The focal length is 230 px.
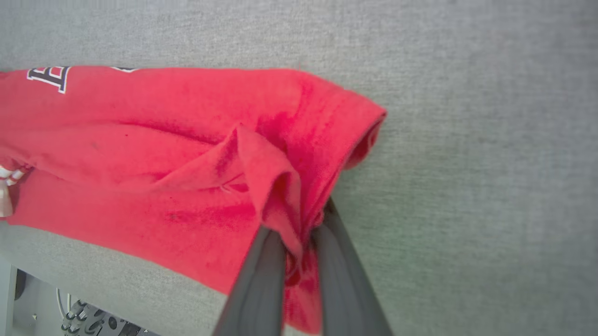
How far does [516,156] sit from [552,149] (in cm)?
1.5

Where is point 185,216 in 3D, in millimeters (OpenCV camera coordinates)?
(-72, 33, 145)

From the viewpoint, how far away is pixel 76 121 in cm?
16.7

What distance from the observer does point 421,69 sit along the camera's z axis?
4.34 inches

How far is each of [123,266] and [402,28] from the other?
0.244 metres

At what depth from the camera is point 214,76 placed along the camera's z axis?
12.8 centimetres

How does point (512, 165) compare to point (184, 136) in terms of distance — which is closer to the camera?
point (512, 165)

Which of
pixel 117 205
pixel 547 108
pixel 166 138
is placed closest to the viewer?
pixel 547 108

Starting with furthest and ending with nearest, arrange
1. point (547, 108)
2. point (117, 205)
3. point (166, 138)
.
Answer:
1. point (117, 205)
2. point (166, 138)
3. point (547, 108)

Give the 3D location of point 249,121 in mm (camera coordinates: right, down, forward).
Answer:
(-26, -24, 122)

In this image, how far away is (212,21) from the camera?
14.4 centimetres

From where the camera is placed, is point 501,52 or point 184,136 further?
point 184,136

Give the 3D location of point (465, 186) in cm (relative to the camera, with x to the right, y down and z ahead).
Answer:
(7.8, 1.0, 10.5)

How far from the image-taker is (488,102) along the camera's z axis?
103 mm

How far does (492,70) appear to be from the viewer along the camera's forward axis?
0.102 m

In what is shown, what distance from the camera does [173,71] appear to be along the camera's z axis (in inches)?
5.47

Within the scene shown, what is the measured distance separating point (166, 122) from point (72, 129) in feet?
0.287

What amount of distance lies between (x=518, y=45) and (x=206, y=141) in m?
0.165

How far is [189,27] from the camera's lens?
0.488 feet

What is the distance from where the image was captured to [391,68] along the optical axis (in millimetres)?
114

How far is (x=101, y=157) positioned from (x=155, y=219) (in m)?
0.057

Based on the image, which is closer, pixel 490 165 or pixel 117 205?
pixel 490 165

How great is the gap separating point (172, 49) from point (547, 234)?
232mm
